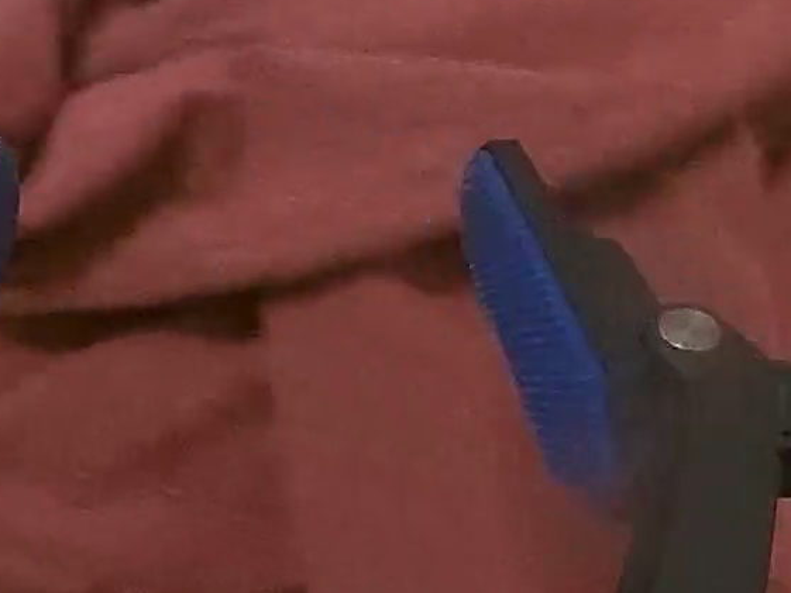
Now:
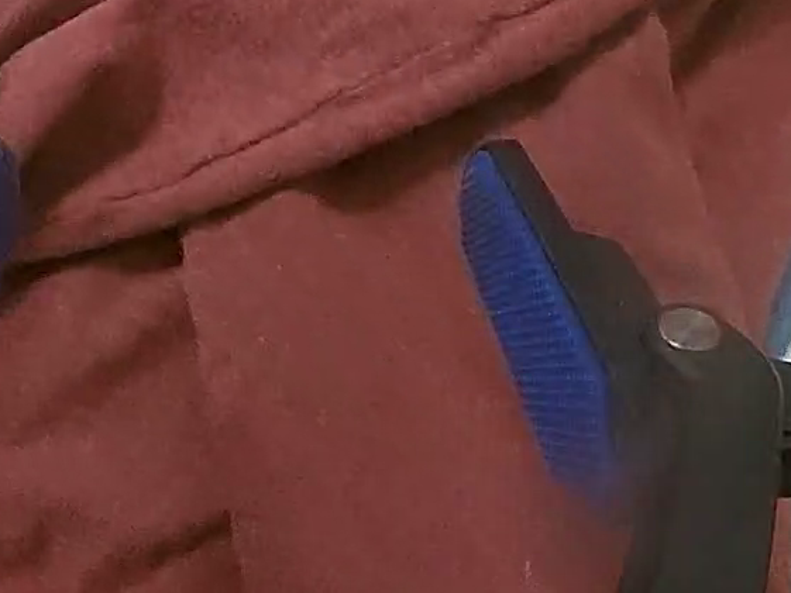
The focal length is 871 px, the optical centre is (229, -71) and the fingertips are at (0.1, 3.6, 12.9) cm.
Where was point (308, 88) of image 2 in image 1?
[394, 163]
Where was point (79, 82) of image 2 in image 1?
[155, 133]
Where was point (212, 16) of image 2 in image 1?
[298, 79]
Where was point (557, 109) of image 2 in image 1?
[646, 209]
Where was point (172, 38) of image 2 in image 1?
[256, 98]
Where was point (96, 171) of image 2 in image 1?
[170, 227]
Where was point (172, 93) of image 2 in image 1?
[254, 156]
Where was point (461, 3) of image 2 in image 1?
[552, 90]
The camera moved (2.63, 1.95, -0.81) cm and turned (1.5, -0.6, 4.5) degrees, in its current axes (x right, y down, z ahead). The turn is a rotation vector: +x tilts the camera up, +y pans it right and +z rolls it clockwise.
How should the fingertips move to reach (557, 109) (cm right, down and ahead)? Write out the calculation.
Match in image 1: (646, 209)
Lens distortion: too large to triangulate
Depth by eye ≈ 16.4 cm
Right of the camera ≈ 6.6 cm
Down from the camera ≈ 3.6 cm
From the fingertips = (right, down, depth) − fingertips = (6.6, 3.6, 16.4) − (0.1, 3.6, 12.9) = (6.5, 0.0, 3.5) cm
If I closed now, would that point be between the fingertips? no
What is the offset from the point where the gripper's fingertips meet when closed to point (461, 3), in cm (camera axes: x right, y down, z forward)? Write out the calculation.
Match in image 1: (552, 90)
Lens distortion: too large to triangulate
Depth by eye ≈ 18.2 cm
Right of the camera ≈ 5.0 cm
Down from the camera ≈ 1.6 cm
From the fingertips = (right, down, depth) − fingertips = (5.0, 1.6, 18.2) − (0.1, 3.6, 12.9) = (4.9, -2.0, 5.3) cm
If I closed now, would that point be between the fingertips? no
